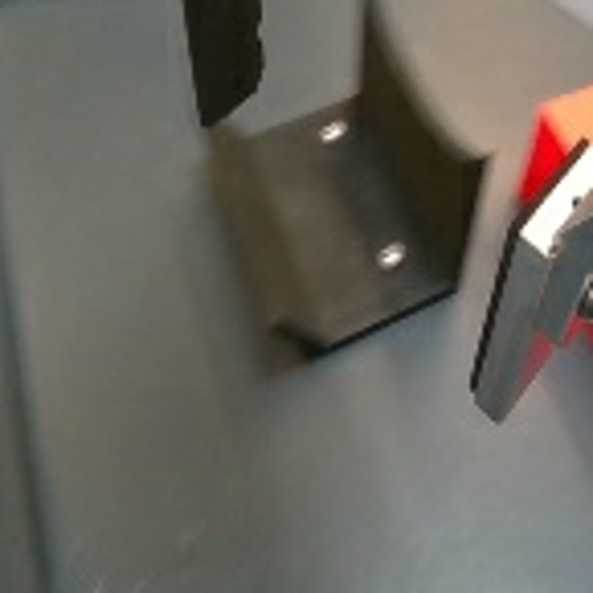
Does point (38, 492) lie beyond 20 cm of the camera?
yes
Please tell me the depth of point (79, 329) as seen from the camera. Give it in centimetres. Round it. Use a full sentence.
The distance between the lens and point (79, 329) is 33 cm.
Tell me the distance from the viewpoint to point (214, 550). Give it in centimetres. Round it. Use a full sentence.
The estimated depth of point (214, 550) from the camera is 28 cm.
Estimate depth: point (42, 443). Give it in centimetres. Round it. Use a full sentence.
From the viewpoint of this photo, point (42, 443) is 30 cm away.
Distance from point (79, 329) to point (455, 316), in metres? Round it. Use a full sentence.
As the crow flies, point (455, 316) to point (79, 329) is 0.19 m.
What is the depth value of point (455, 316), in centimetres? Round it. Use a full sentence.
Relative to the camera, point (455, 316) sits at a depth of 33 cm.
